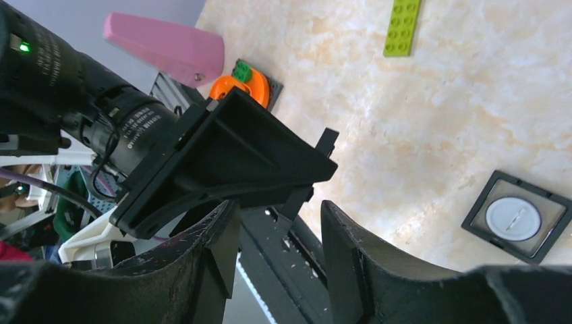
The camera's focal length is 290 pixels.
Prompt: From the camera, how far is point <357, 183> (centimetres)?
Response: 39.7 cm

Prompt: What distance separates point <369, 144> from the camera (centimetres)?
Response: 38.9 cm

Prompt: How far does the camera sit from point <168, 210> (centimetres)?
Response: 15.1 cm

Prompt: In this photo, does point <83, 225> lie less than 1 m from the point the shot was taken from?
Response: Yes

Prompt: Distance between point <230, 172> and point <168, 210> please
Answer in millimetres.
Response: 40 mm

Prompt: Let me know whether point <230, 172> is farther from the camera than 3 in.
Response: Yes

